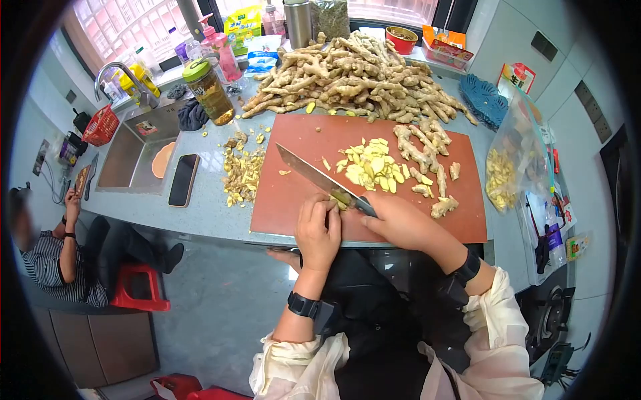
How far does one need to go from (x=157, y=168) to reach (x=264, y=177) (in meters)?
0.631

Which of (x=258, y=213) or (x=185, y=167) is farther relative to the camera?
(x=185, y=167)

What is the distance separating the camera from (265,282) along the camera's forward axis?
3.514 ft

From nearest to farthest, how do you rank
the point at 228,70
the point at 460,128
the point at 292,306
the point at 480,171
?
the point at 292,306, the point at 480,171, the point at 460,128, the point at 228,70

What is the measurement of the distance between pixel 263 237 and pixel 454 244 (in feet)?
1.137

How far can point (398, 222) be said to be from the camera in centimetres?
26.7

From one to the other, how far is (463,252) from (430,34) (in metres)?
0.770

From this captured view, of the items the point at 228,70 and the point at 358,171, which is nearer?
the point at 358,171

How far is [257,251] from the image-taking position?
1.104 meters

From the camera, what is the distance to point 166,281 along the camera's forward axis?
1.112 meters

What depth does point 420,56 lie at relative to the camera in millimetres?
555

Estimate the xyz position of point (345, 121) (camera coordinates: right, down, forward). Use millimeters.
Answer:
(57, -178, 472)

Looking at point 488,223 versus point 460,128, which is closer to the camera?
point 488,223

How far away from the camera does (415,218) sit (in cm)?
26.5

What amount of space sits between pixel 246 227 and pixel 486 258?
58.8cm

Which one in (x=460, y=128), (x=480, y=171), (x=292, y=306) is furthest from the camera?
(x=460, y=128)

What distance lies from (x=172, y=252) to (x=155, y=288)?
32.6cm

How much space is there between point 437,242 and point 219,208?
0.433 m

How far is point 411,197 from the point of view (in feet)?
1.312

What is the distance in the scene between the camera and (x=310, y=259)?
0.346 m

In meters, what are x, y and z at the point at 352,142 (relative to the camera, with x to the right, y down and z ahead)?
(0.070, -0.121, 0.449)

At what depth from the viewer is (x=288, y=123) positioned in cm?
48.3

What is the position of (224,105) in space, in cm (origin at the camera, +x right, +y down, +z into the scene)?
(-27.5, -25.7, 49.3)
